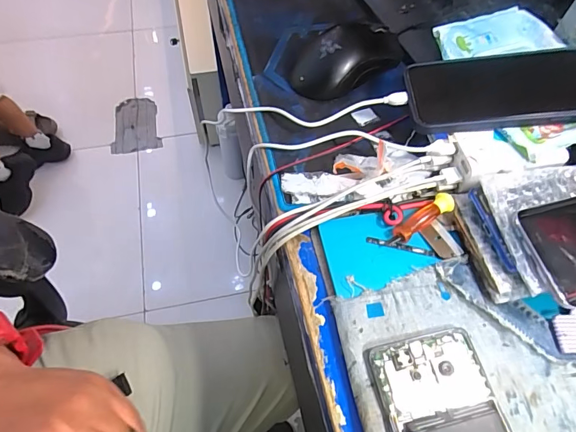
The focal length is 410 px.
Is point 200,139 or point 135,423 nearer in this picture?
point 135,423

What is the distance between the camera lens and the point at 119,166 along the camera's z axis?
4.623 feet

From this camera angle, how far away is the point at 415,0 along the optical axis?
1.546 ft

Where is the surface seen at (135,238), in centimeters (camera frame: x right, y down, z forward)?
(-51.1, 7.5, 137.0)

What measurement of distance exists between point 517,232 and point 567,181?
0.074 metres

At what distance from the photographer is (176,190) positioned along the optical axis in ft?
4.920

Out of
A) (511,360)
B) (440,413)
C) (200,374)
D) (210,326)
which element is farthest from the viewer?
(210,326)

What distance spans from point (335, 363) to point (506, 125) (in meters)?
0.240

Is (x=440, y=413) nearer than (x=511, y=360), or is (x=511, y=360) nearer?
(x=440, y=413)

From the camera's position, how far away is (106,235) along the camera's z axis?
1375 millimetres

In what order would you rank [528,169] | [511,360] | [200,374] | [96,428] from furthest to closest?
[200,374] → [528,169] → [511,360] → [96,428]

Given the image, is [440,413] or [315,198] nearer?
[440,413]

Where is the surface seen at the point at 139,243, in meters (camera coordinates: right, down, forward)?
(-0.498, 0.092, 1.374)

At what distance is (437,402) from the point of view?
0.861ft

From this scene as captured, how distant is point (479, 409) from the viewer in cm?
26.1

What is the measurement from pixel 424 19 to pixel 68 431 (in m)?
0.482

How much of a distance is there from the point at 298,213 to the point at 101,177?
49.10 inches

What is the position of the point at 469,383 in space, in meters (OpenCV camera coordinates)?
(0.120, 0.111, 0.270)

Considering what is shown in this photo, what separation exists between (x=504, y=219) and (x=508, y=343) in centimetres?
8.8

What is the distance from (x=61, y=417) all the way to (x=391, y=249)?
0.788 feet

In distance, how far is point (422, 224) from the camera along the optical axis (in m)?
0.325

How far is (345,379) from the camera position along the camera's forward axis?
28.5cm

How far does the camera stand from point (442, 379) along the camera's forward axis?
271 mm
